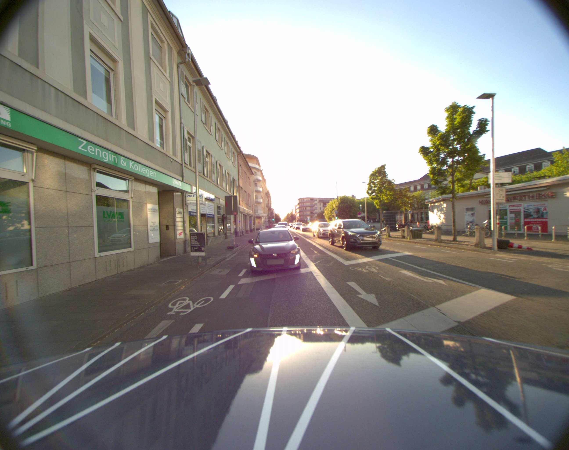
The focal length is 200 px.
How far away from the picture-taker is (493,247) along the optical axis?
914 cm

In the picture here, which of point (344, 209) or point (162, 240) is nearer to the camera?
point (162, 240)

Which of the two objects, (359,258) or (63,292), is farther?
(359,258)

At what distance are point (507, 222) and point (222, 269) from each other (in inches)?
940

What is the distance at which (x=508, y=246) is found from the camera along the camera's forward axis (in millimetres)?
9177

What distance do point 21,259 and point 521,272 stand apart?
12.6 metres

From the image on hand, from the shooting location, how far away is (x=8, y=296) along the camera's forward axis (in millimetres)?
3810

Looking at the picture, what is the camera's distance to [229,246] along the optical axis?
15.0 m

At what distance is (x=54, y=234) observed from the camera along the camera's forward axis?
460cm

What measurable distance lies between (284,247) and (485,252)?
966 cm

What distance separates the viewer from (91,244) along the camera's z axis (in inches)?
218

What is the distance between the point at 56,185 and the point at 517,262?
14518mm

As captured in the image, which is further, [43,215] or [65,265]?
[65,265]

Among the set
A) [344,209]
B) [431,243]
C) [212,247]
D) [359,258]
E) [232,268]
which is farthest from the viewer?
[344,209]

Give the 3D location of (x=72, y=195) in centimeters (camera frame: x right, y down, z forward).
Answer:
(-539, -81, 504)

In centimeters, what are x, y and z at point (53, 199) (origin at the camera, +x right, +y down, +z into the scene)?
(-537, -63, 461)

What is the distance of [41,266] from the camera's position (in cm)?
436

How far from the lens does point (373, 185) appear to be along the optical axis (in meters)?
20.9

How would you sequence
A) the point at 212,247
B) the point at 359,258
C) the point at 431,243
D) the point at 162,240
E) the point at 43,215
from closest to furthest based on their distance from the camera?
the point at 43,215
the point at 359,258
the point at 162,240
the point at 431,243
the point at 212,247

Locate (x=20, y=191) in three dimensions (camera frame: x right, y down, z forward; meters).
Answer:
(-5.44, -0.72, 4.10)

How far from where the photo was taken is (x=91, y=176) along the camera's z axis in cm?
545

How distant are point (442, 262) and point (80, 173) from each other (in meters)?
11.9

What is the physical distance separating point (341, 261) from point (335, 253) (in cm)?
188
